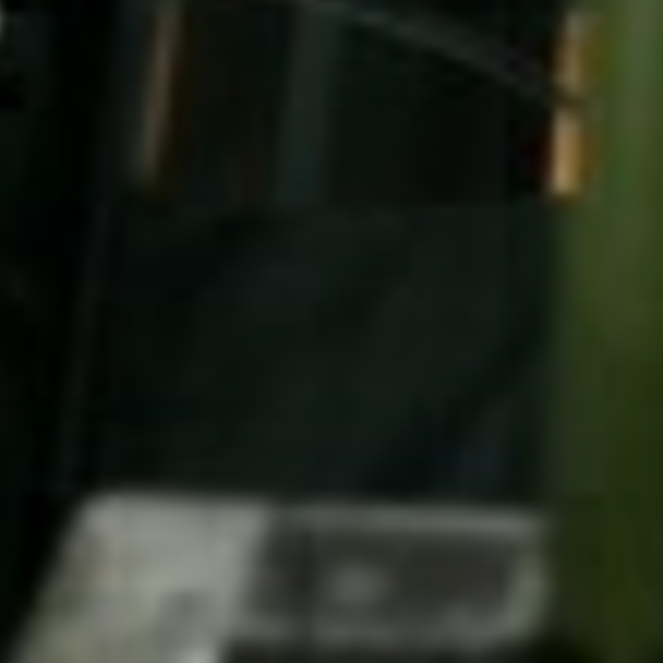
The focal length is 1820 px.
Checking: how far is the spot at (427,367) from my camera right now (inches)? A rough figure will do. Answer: 45
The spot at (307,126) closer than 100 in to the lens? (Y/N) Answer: Y
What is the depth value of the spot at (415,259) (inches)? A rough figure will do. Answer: 46
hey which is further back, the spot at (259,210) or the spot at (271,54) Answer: spot at (271,54)
